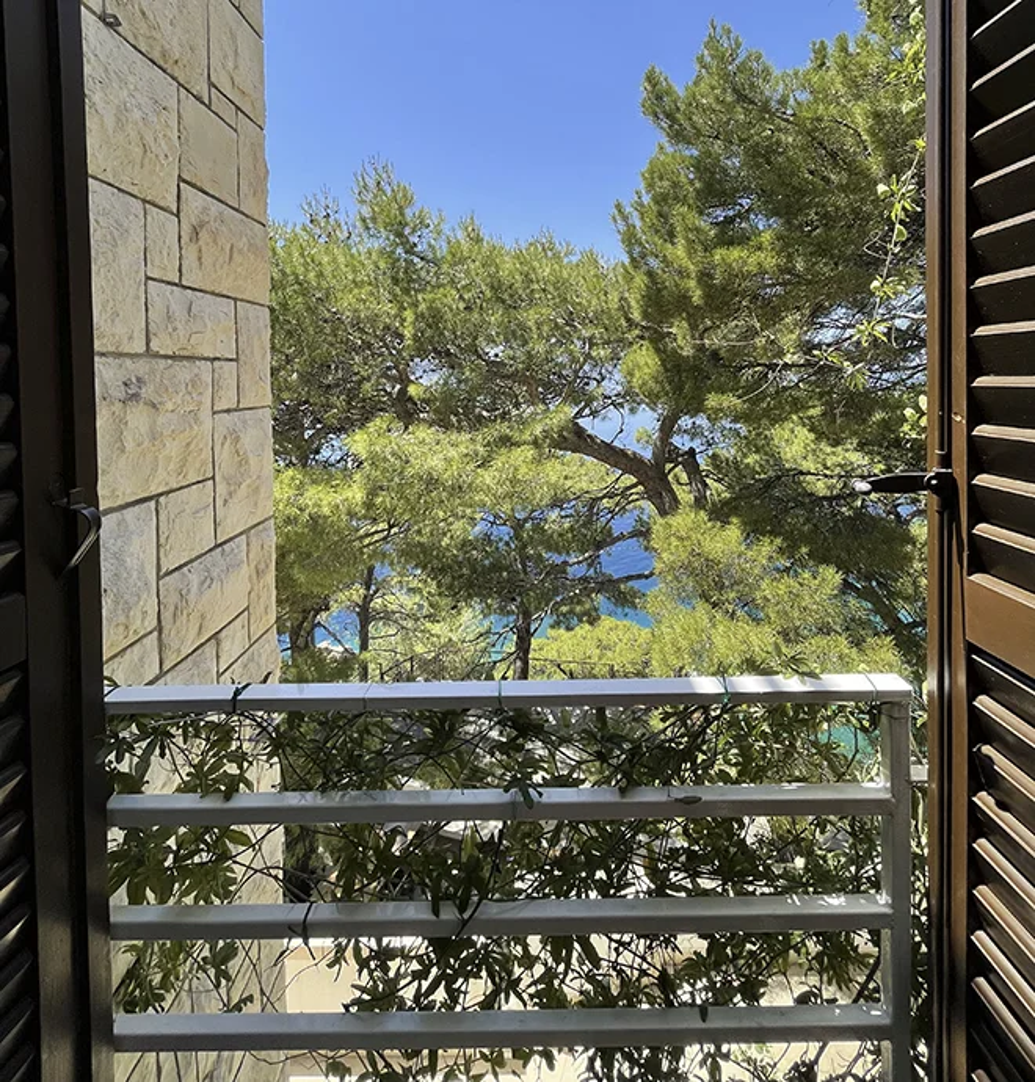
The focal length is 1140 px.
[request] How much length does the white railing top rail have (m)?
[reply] 1.2 m
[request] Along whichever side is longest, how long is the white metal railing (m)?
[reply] 1.2 m
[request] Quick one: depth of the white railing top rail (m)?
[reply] 1.7 m
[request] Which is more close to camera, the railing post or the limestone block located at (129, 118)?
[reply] The railing post
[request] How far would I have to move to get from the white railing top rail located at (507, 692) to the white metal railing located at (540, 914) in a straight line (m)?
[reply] 0.3 m
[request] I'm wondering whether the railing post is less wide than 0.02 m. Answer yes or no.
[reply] No
